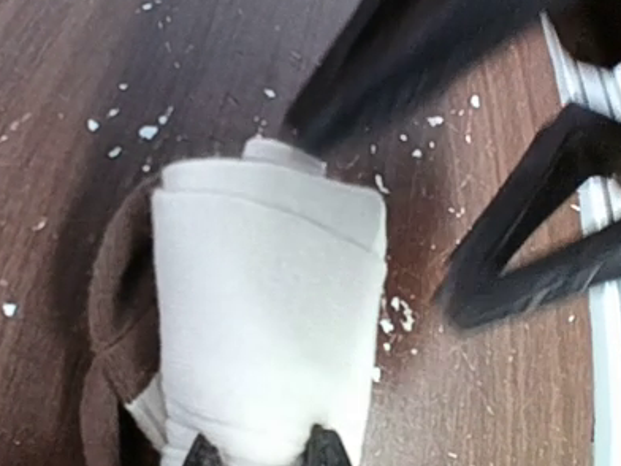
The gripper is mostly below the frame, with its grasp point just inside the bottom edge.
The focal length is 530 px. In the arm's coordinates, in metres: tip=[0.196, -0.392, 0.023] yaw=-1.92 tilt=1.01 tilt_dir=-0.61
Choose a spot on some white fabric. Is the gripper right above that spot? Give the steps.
White fabric: pixel (268, 246)
Spot straight below the gripper: (264, 454)
Error right in the image ≈ -0.007 m
Error up in the image ≈ 0.036 m
Image right, in the arm's axes = (cos(yaw), sin(yaw)) = (cos(-1.92), sin(-1.92)) = (-0.342, -0.940)
Image up, in the arm's axes = (-sin(yaw), cos(yaw)) = (0.940, -0.342)
Move = error right × image right + error up × image up = -0.007 × (-0.342, -0.940) + 0.036 × (0.940, -0.342) = (0.036, -0.006) m
Goal = tip + move = (0.196, -0.392) + (0.036, -0.006) = (0.232, -0.398) m
Distance to move = √(0.036² + (-0.006)²) = 0.036 m
Lined up (within 0.02 m)? 0.036 ≥ 0.02, so no
